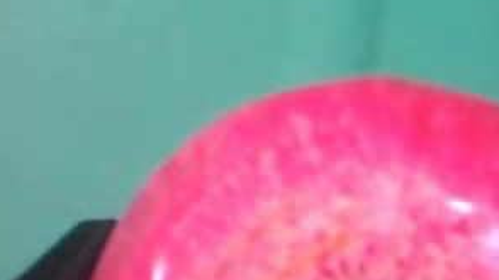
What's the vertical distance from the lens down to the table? about 18.4 centimetres
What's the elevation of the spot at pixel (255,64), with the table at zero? about 0.0 centimetres
